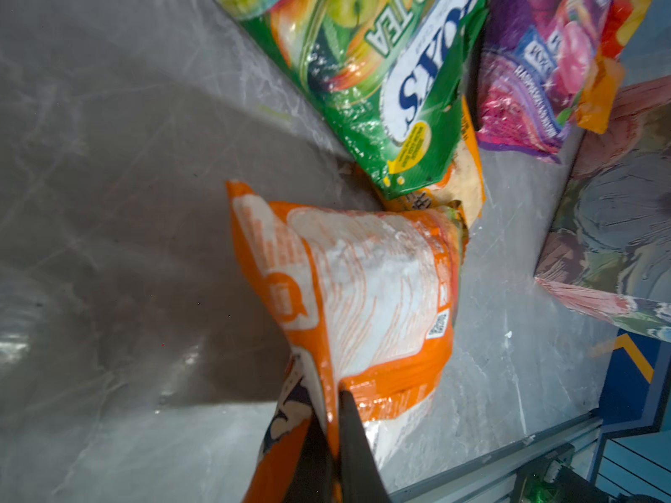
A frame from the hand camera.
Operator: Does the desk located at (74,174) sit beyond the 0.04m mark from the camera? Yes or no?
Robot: Yes.
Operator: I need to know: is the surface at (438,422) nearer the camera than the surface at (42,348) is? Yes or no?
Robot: No.
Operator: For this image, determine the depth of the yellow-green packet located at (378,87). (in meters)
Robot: 0.113
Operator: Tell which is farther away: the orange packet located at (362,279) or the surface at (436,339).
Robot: surface at (436,339)
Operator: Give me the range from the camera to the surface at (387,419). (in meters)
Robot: 0.103
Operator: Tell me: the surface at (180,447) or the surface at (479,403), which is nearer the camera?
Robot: surface at (180,447)
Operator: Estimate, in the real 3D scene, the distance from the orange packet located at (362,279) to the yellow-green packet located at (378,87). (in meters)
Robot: 0.074
